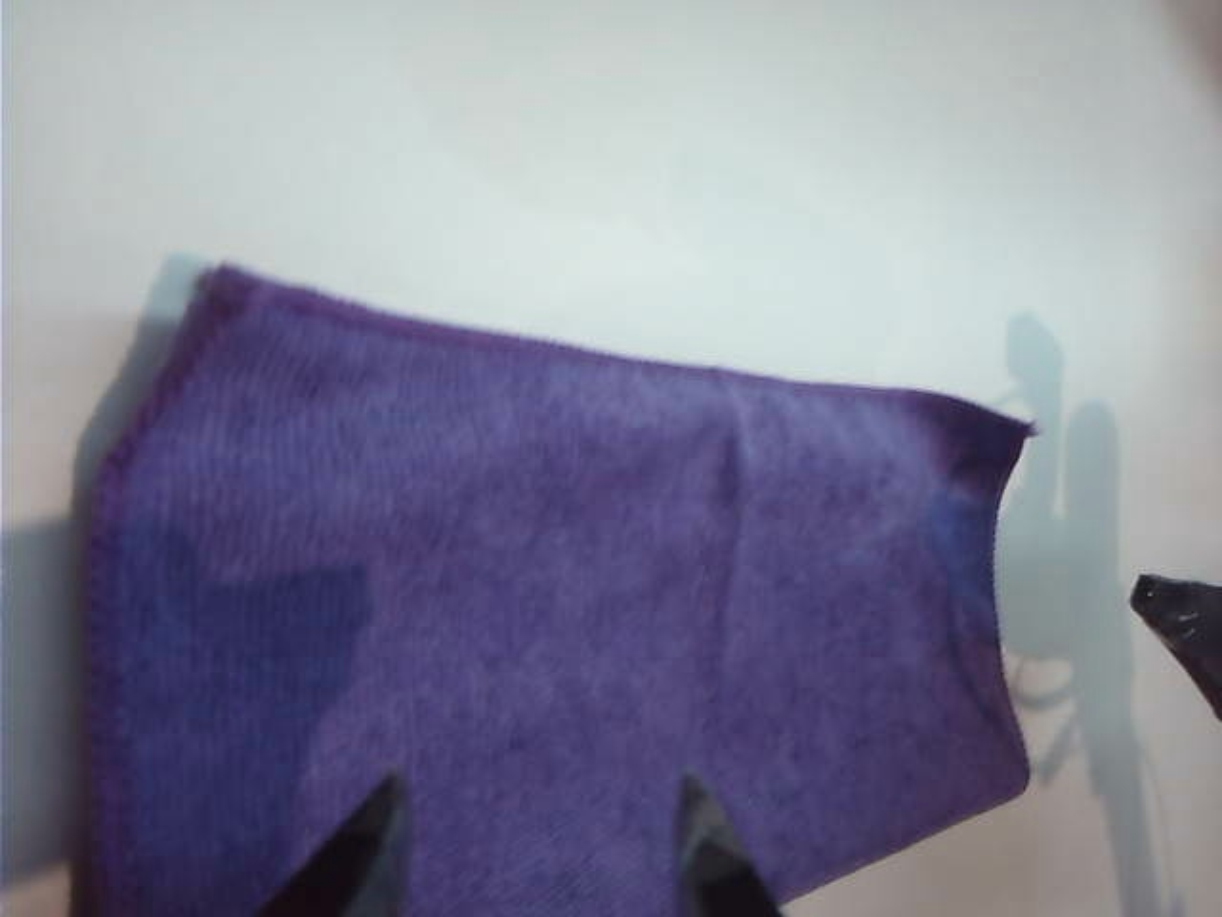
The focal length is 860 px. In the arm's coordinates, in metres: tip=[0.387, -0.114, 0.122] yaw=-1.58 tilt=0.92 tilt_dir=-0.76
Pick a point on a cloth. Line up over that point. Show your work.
Cloth: pixel (556, 612)
Spot straight below the gripper: (271, 708)
Gap right in the image ≈ 0.063 m
Gap up in the image ≈ 0.015 m
Image right, in the arm's axes = (cos(yaw), sin(yaw)) = (cos(-1.58), sin(-1.58)) = (-0.009, -1.000)
Image up, in the arm's axes = (-sin(yaw), cos(yaw)) = (1.000, -0.009)
Move = gap right × image right + gap up × image up = 0.063 × (-0.009, -1.000) + 0.015 × (1.000, -0.009) = (0.014, -0.063) m
Target = tip + move = (0.387, -0.114) + (0.014, -0.063) = (0.401, -0.177) m
Distance to move = √(0.014² + (-0.063)²) = 0.065 m
Lined up before the move (within 0.02 m)? 0.065 ≥ 0.02, so no
